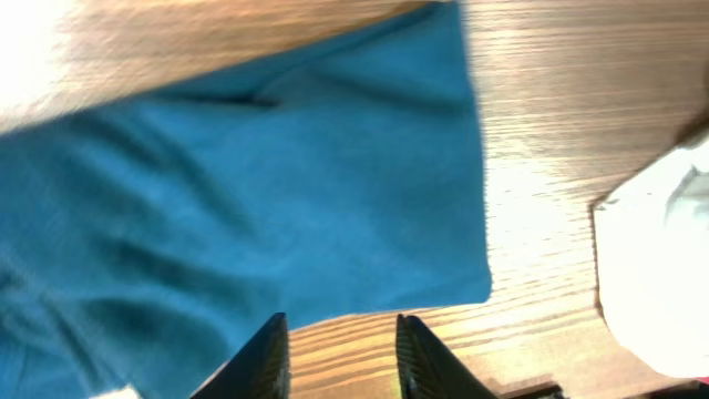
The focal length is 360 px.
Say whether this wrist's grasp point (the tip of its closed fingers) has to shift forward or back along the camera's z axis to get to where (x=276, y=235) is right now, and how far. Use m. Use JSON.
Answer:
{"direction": "forward", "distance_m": 0.108}

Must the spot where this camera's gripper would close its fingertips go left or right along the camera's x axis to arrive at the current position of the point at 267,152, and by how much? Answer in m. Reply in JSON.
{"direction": "left", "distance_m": 0.042}

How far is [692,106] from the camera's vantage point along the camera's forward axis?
0.223 meters

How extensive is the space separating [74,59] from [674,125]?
1.084ft

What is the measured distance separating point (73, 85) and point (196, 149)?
0.181ft

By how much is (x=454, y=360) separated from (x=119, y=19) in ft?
0.570

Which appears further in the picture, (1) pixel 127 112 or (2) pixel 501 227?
(2) pixel 501 227

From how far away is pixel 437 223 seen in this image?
221 mm

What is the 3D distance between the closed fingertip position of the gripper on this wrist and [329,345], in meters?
0.177

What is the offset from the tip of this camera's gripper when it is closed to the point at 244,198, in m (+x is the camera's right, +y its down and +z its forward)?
(-0.057, -0.035, 0.096)

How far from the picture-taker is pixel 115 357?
0.216 metres

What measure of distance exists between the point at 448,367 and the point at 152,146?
164 mm

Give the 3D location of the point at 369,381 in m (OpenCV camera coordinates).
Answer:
(0.015, 0.145, 0.284)

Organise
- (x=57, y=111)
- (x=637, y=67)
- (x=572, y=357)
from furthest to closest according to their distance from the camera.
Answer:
(x=572, y=357) → (x=637, y=67) → (x=57, y=111)

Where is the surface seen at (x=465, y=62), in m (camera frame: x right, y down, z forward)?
(0.058, -0.069, 0.182)

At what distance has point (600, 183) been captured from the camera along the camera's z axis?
237 mm

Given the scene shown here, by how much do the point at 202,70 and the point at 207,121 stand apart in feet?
0.076

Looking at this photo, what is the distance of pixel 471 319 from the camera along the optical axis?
0.898ft

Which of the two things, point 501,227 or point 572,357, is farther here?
point 572,357

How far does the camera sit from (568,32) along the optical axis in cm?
18.5

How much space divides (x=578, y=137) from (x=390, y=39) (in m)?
0.134

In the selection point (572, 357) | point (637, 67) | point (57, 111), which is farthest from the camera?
point (572, 357)

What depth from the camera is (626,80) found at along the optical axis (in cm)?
20.4

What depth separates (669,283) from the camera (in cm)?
27.7

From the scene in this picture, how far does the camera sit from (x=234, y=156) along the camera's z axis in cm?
18.1

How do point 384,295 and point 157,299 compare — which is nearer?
point 157,299

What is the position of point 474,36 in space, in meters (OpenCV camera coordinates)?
(0.061, -0.080, 0.177)
